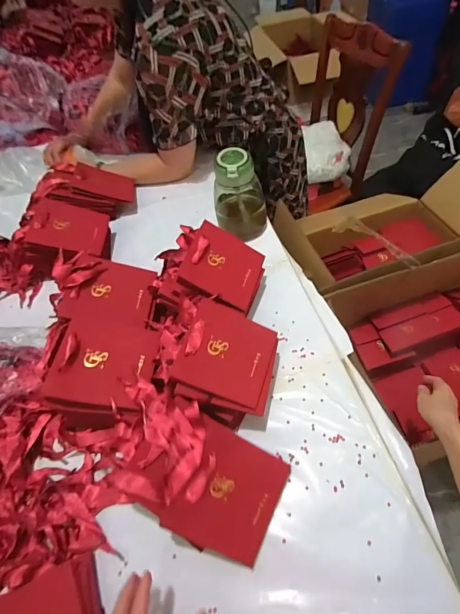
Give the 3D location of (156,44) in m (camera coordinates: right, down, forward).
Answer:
(-0.136, -0.523, 0.756)

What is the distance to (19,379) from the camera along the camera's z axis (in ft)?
2.024

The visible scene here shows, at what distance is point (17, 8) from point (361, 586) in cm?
294.4

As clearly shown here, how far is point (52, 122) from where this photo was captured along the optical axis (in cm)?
119.2

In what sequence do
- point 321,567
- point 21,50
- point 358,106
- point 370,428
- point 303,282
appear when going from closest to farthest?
point 321,567 < point 370,428 < point 303,282 < point 358,106 < point 21,50

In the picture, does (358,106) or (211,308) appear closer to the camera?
(211,308)

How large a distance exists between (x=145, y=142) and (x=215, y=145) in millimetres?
219

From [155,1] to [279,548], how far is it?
39.90 inches

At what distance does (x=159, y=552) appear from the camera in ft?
1.459

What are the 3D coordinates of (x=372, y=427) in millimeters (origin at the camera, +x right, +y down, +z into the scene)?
(236, 200, 489)

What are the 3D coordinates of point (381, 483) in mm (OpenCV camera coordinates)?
(230, 266, 437)

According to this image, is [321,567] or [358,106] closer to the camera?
[321,567]

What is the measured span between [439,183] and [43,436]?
4.135 feet

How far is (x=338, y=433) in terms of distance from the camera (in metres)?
0.494

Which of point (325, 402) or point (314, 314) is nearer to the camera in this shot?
point (325, 402)

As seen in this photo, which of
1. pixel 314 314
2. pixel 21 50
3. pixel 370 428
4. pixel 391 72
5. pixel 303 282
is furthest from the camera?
pixel 21 50

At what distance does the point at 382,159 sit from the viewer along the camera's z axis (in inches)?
76.68

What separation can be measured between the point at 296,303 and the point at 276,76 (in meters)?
1.687

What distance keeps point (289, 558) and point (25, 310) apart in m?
0.713

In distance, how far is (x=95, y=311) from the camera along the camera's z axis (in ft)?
1.948

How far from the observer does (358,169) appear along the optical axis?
4.593 ft

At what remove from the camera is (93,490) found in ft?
1.639

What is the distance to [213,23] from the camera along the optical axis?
819mm
